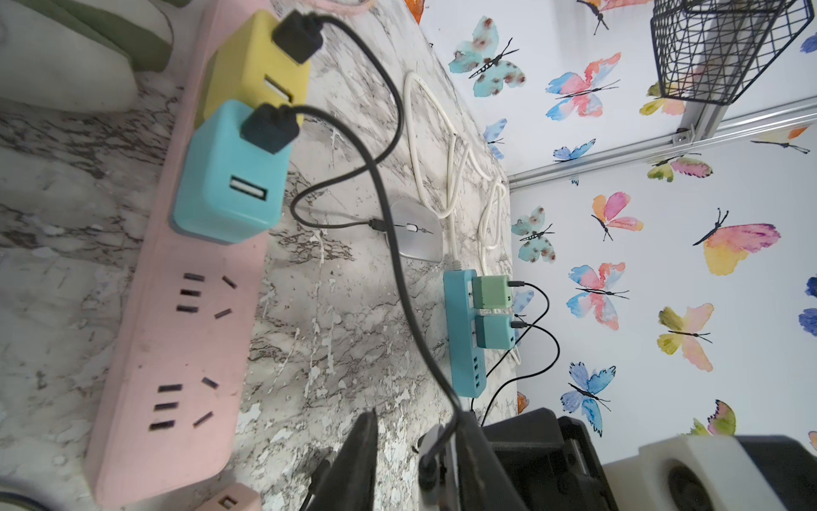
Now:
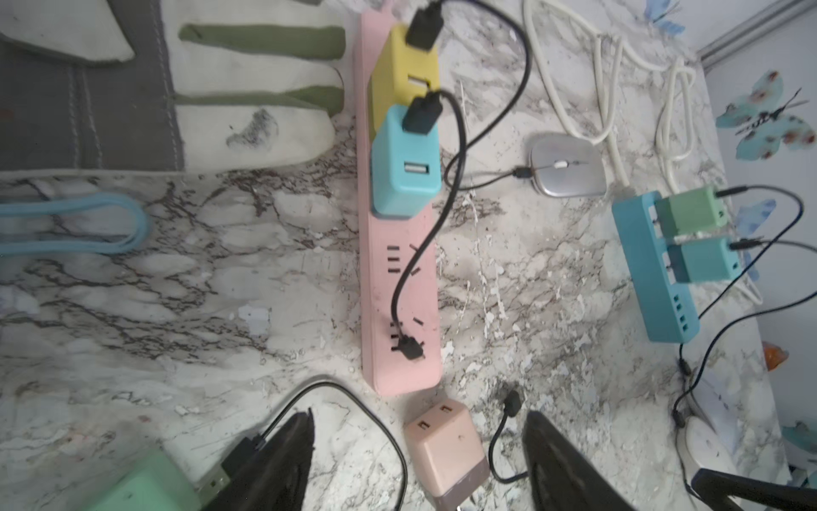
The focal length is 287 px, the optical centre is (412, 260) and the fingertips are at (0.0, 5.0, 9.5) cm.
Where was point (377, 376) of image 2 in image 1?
[106, 475]
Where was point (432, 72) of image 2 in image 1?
[298, 87]
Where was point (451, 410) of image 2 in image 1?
[236, 503]
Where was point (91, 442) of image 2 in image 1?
out of view
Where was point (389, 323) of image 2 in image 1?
[157, 387]
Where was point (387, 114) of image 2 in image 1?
[223, 106]
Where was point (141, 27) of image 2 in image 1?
out of view
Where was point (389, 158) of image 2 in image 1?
[208, 162]
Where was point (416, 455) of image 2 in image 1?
out of view
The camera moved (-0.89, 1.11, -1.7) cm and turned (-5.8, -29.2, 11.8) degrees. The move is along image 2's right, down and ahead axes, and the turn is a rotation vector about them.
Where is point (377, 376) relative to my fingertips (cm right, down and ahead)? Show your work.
In image 1: (106, 475)
Lens distortion: small
Without the rotation = (106, 475) rotated by (5.8, 29.2, -11.8) degrees = (358, 414)
Disparity in y = 414 − 376 = 38 px
Pixels from centre = 414 − 260 = 154 px
Depth = (focal length × move down − pixels from centre × move ahead) ÷ disparity = (287 × 1.11 − 154 × (-1.7)) ÷ 38 = (318.57 − (-261.8)) ÷ 38 = 580.37 ÷ 38 = 15.3 cm
Right of the camera ≈ -1.8 cm
Down from the camera ≈ 5.8 cm
Offset = (right, down, depth) − fingertips = (-1.8, 5.8, 15.3) − (0.0, 5.0, 9.5) = (-1.8, 0.8, 5.8) cm
Between the fingers? no
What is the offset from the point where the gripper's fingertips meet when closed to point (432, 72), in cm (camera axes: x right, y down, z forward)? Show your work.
In image 1: (298, 87)
Lens distortion: small, but non-square pixels can throw off triangulation
Depth ≈ 14.6 cm
Right of the camera ≈ 1.0 cm
Down from the camera ≈ -9.0 cm
Offset = (right, down, depth) − fingertips = (1.0, -9.0, 14.6) − (0.0, 5.0, 9.5) = (1.0, -14.0, 5.1) cm
Between the fingers? no
